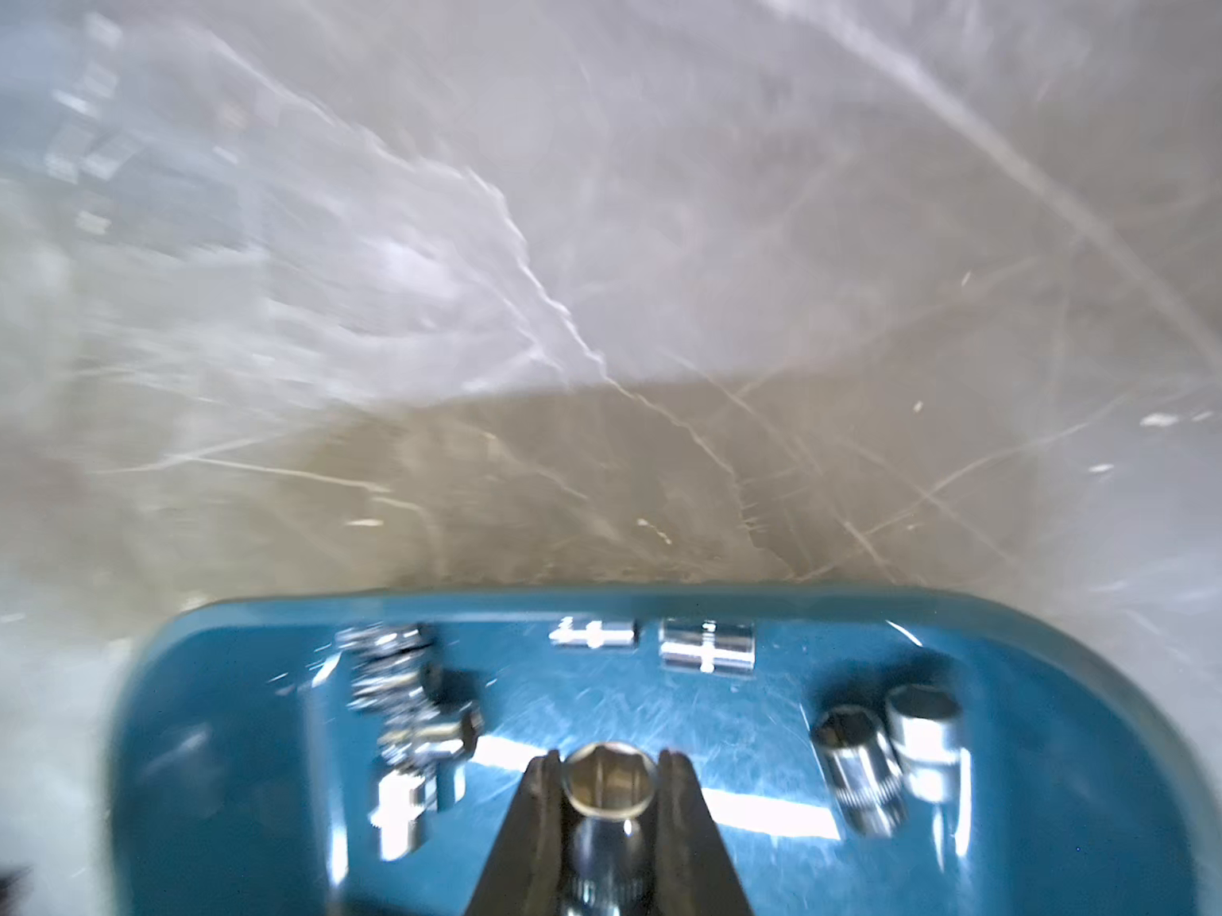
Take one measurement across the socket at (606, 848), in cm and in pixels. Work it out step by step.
Physical size: about 1.2 cm
Edges: (566, 848), (651, 848)
Size in the image = 651 - 566 = 85 px
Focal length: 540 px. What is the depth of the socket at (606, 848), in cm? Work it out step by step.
Depth = focal length * physical size / size in the image = 540 * 1.2 / 85 = 7.6 cm
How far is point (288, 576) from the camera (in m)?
0.206
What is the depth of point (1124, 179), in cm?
14.3
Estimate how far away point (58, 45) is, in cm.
21.9
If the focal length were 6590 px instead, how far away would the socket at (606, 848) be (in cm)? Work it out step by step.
Depth = focal length * physical size / size in the image = 6590 * 1.2 / 85 = 93.0 cm
